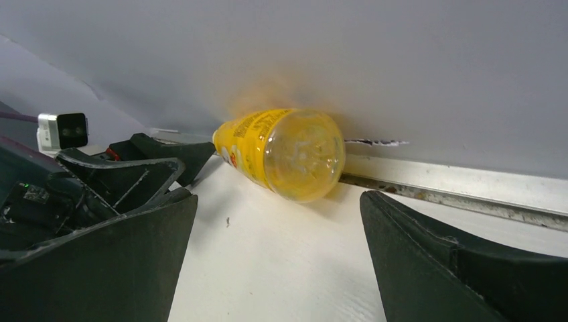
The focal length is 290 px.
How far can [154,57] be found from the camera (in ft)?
1.022

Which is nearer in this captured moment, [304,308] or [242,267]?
[304,308]

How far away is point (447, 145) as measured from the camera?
17.9 cm

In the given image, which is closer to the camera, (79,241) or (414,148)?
(79,241)

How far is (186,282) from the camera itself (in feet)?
0.965

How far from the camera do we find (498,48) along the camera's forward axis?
4.34 inches

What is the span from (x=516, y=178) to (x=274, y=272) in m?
0.175

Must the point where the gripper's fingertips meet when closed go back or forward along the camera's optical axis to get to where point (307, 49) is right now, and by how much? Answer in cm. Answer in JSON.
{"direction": "forward", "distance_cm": 2.0}

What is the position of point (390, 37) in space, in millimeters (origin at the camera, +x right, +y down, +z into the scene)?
(50, -56, 131)

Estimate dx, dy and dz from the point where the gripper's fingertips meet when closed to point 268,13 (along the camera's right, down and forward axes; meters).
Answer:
(-0.005, -0.100, 0.011)

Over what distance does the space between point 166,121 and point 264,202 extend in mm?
375

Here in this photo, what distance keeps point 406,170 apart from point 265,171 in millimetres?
107

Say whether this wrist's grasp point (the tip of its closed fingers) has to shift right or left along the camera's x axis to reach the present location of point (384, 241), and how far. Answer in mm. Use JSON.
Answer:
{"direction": "right", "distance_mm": 44}

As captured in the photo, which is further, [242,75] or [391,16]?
[242,75]

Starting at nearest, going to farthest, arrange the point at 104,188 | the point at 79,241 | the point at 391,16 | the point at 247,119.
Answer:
1. the point at 79,241
2. the point at 391,16
3. the point at 247,119
4. the point at 104,188

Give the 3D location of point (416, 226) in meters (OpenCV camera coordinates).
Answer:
(0.044, 0.022, 0.095)

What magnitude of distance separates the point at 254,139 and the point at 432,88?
12.6 cm

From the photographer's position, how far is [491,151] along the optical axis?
162mm

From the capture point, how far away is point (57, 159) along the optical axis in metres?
0.278

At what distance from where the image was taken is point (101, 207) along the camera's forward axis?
28.8 cm

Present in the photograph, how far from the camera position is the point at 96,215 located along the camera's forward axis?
33.1 centimetres

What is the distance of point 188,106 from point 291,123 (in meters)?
0.243

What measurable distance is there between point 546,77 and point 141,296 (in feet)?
0.548

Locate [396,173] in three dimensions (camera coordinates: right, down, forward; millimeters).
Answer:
(89, 11, 223)

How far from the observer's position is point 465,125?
15.5 cm

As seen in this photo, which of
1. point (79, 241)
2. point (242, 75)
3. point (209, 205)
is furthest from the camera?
point (209, 205)

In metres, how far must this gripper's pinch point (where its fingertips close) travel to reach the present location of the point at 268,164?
0.063
